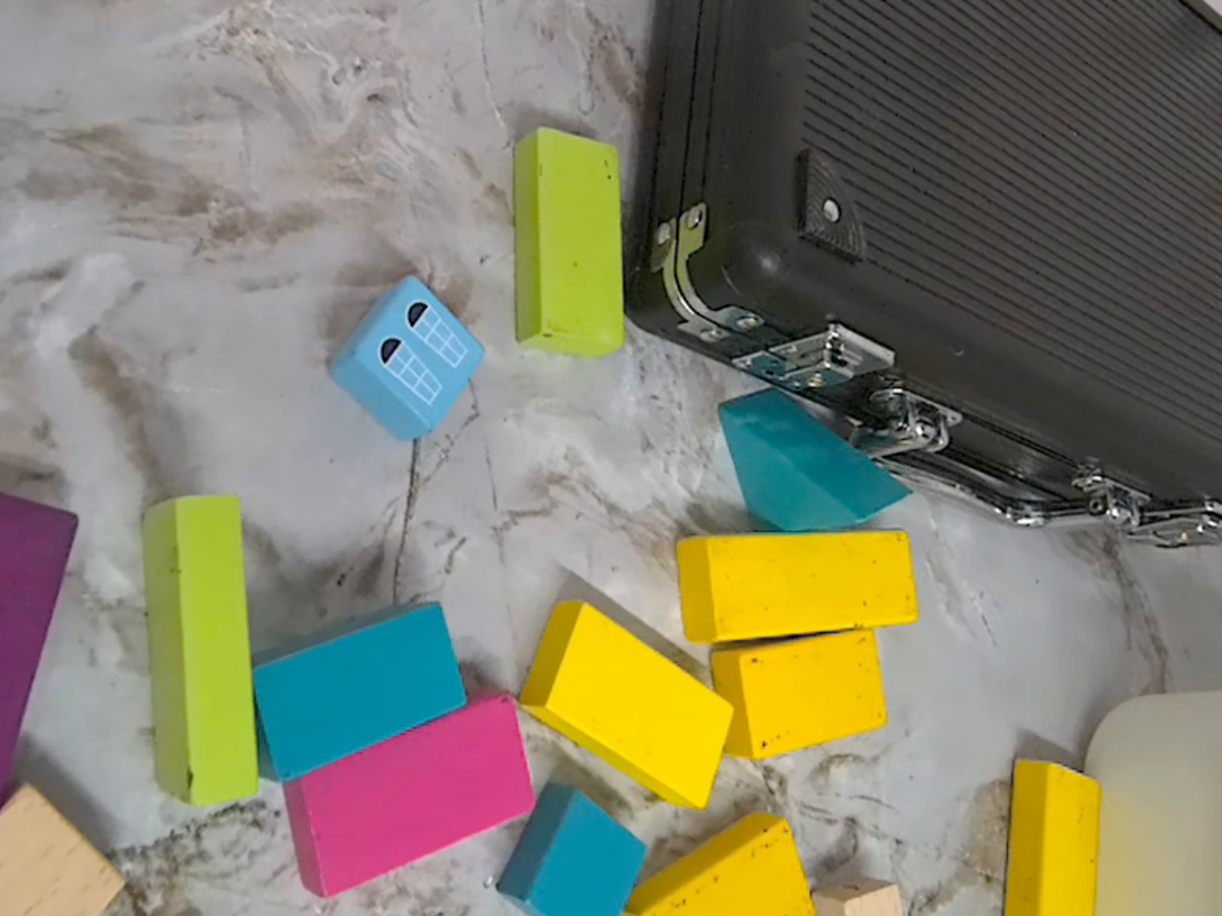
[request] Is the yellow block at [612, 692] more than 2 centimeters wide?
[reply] yep
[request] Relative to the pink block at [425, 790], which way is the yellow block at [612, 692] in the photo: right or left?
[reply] right
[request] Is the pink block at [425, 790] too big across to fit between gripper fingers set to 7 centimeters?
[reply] nope
